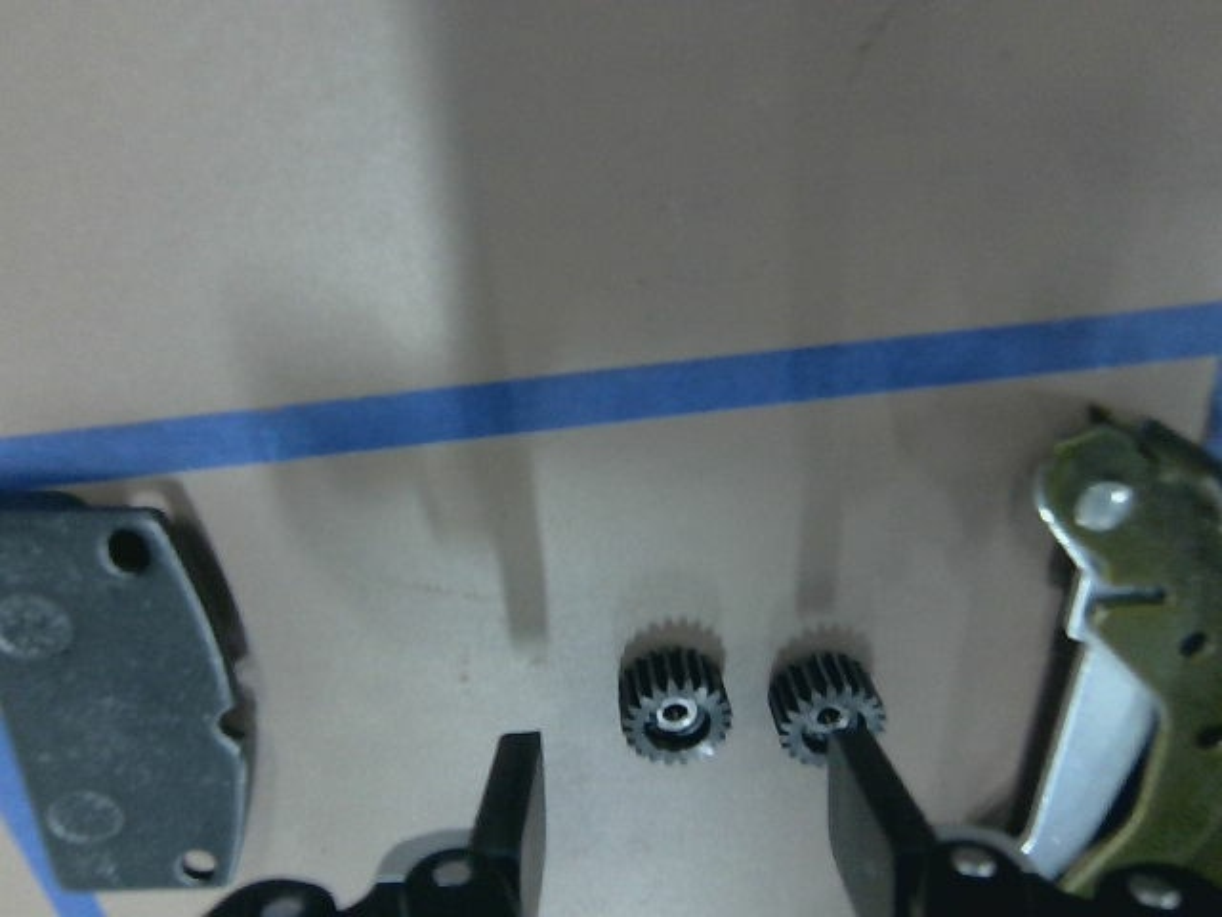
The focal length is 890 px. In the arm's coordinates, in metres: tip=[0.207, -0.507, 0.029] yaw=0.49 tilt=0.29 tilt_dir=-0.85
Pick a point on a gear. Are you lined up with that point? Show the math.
Gear: pixel (673, 692)
Spot straight below the gripper: (673, 720)
Error right in the image ≈ 0.000 m
Error up in the image ≈ 0.008 m
Image right, in the arm's axes = (cos(yaw), sin(yaw)) = (cos(0.49), sin(0.49)) = (0.882, 0.471)
Image up, in the arm's axes = (-sin(yaw), cos(yaw)) = (-0.471, 0.882)
Move = error right × image right + error up × image up = 0.000 × (0.882, 0.471) + 0.008 × (-0.471, 0.882) = (-0.004, 0.007) m
New position = tip + move = (0.207, -0.507) + (-0.004, 0.007) = (0.203, -0.500) m
Distance to move = √((-0.004)² + 0.007²) = 0.008 m
Lined up (within 0.02 m)? 0.008 < 0.02, so yes
